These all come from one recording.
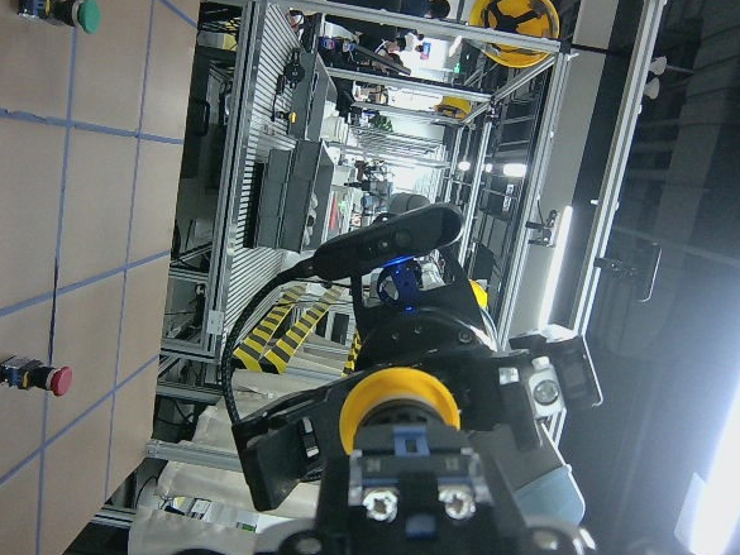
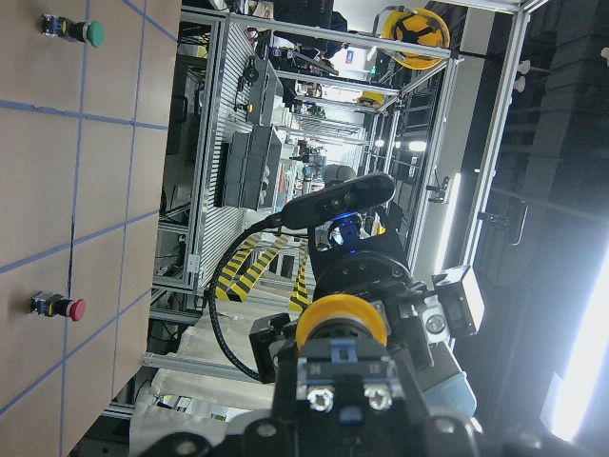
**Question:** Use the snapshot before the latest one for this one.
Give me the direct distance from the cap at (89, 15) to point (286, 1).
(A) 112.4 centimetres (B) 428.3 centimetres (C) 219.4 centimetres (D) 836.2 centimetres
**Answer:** (A)

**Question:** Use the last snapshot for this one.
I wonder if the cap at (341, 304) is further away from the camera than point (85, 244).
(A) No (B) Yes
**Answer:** (A)

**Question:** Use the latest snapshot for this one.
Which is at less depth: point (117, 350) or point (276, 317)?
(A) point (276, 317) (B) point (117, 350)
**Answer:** (A)

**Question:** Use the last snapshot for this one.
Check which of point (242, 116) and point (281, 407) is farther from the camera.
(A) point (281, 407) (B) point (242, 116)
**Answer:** (B)

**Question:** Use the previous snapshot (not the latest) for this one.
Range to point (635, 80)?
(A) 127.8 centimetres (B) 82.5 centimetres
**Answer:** (A)

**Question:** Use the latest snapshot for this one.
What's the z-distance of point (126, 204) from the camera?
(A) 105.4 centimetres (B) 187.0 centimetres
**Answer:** (A)

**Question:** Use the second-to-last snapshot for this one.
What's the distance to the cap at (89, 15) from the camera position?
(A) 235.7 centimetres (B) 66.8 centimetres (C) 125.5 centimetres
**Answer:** (B)

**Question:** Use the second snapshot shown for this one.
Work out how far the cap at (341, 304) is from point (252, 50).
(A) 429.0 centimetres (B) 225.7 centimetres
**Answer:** (B)

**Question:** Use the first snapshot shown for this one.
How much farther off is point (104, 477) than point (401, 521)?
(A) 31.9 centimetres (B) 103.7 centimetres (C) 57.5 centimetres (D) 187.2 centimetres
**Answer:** (B)

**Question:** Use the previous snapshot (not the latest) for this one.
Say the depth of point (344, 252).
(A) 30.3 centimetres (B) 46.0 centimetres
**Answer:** (A)

